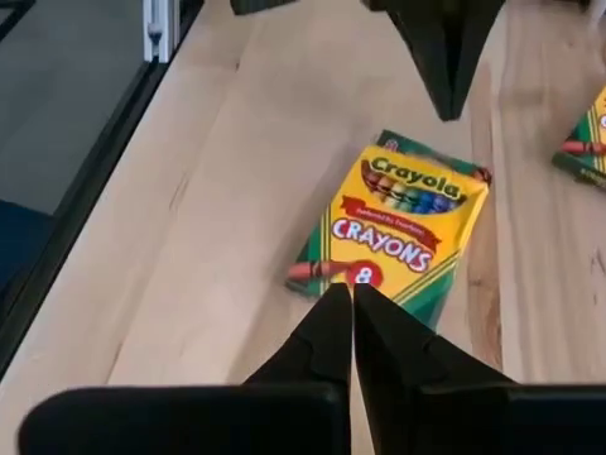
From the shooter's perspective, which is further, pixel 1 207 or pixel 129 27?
pixel 129 27

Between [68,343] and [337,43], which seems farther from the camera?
[337,43]

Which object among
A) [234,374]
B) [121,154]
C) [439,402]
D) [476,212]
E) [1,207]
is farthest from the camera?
[1,207]

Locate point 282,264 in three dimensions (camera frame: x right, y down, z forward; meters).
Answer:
(-0.010, 0.019, 0.213)

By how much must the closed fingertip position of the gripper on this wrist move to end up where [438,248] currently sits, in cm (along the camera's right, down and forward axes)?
(5.1, -0.9, 8.7)

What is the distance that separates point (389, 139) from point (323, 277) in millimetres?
102

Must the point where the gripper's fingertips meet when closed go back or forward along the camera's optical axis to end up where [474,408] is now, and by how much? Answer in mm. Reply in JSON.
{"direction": "back", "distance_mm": 67}

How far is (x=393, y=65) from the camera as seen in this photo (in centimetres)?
28.4

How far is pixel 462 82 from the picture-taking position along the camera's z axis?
0.20 meters

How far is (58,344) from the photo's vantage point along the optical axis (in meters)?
0.20

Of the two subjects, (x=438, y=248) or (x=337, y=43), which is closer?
(x=438, y=248)

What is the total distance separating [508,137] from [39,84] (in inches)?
71.17

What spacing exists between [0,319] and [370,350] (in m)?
0.21

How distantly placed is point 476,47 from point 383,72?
0.10 meters

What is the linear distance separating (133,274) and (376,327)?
6.79 inches

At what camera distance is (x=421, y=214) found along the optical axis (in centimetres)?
20.7

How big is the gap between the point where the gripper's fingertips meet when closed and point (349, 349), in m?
0.04

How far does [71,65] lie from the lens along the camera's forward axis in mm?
1621

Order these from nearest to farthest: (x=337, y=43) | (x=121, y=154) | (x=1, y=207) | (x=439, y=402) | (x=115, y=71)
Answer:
(x=439, y=402)
(x=121, y=154)
(x=337, y=43)
(x=1, y=207)
(x=115, y=71)

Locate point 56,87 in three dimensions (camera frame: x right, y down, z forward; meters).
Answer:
(-0.922, -0.522, 1.555)

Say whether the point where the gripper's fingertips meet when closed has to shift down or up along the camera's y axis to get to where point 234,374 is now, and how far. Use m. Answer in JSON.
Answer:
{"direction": "down", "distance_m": 0.048}

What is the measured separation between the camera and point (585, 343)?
18.2cm

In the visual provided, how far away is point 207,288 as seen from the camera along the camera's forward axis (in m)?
0.21

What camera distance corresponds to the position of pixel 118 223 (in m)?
0.23

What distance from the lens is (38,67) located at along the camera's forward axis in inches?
64.09

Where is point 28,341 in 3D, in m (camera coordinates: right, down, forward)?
(-0.134, 0.056, 0.203)

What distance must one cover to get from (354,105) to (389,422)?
227 mm
